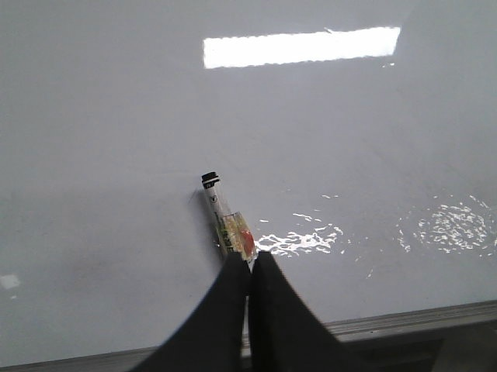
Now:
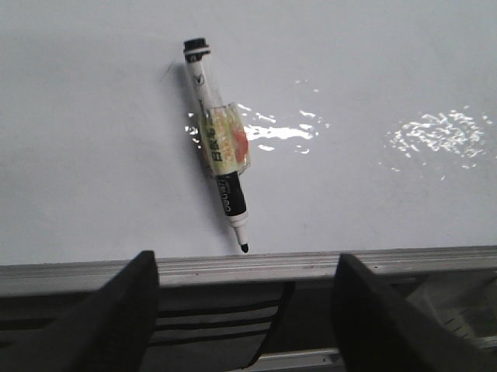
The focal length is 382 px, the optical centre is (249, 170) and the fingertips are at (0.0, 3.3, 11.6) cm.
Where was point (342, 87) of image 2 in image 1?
[317, 191]
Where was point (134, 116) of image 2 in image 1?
[172, 230]
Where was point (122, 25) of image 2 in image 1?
[161, 171]
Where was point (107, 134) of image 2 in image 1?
[154, 245]
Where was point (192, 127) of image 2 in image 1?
[213, 232]
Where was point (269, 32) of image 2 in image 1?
[258, 162]
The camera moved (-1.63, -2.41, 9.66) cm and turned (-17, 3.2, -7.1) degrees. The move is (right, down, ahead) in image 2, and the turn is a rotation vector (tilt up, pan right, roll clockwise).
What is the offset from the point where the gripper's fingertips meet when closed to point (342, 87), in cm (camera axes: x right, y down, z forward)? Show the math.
Match in image 1: (317, 191)
Lens distortion: small
Without the rotation = (317, 191) rotated by (17, -3.2, 7.1) degrees = (300, 84)
Parallax in x = 300 - 342 = -42 px
Pixels from centre = 300 - 249 = 51 px
Depth = (focal length * move right - pixels from centre * move ahead) / parallax = (382 * (-1.63) - 51 * 9.66) / (-42) = (-622.66 - 492.66) / (-42) = -1115.32 / (-42) = 26.6 cm
Right of the camera = (x - centre x) * depth / focal length = (342 - 249) * 26.6 / 382 = 6.5 cm
Down from the camera = (y - centre y) * depth / focal length = (87 - 170) * 26.6 / 382 = -5.8 cm
Offset = (right, down, depth) - fingertips = (6.5, -5.8, 26.6) - (0.0, 3.3, 11.6) = (6.5, -9.1, 15.0) cm
Between the fingers? no
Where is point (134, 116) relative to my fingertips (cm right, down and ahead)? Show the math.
Match in image 1: (172, 230)
Lens distortion: small
Without the rotation = (172, 230) rotated by (17, -3.2, 7.1) degrees = (149, 105)
Parallax in x = 149 - 134 = 15 px
Pixels from centre = 149 - 249 = -100 px
Depth = (focal length * move right - pixels from centre * move ahead) / parallax = (382 * (-1.63) - (-100) * 9.66) / 15 = (-622.66 - (-966)) / 15 = 343.34 / 15 = 22.9 cm
Right of the camera = (x - centre x) * depth / focal length = (134 - 249) * 22.9 / 382 = -6.9 cm
Down from the camera = (y - centre y) * depth / focal length = (116 - 170) * 22.9 / 382 = -3.2 cm
Offset = (right, down, depth) - fingertips = (-6.9, -3.2, 22.9) - (0.0, 3.3, 11.6) = (-6.9, -6.5, 11.3) cm
Between the fingers? no
